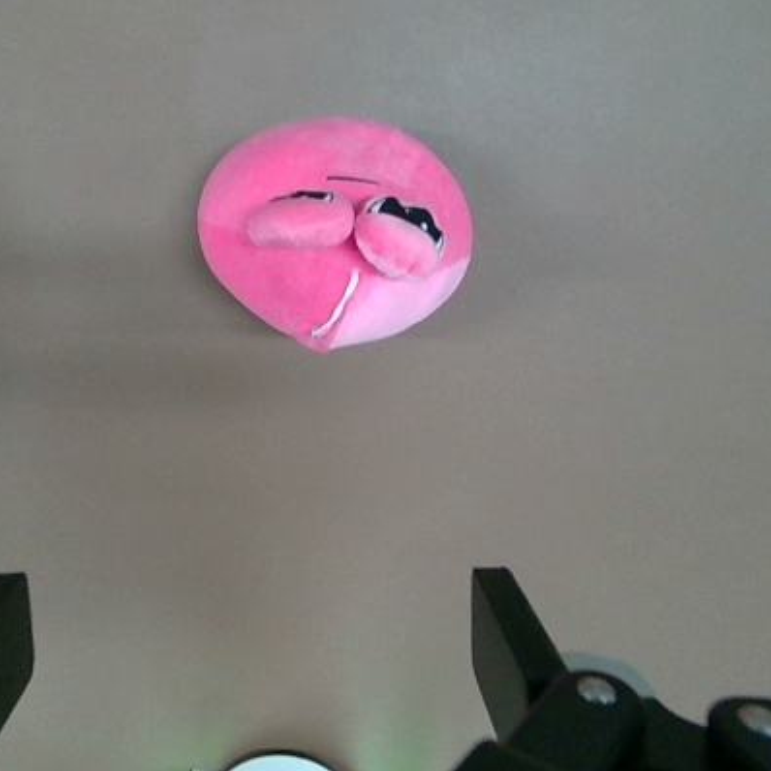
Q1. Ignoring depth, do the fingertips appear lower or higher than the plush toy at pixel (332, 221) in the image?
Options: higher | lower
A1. lower

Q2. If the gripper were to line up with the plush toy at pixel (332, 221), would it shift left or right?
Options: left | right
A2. right

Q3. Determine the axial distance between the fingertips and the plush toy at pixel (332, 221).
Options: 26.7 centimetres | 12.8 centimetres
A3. 26.7 centimetres

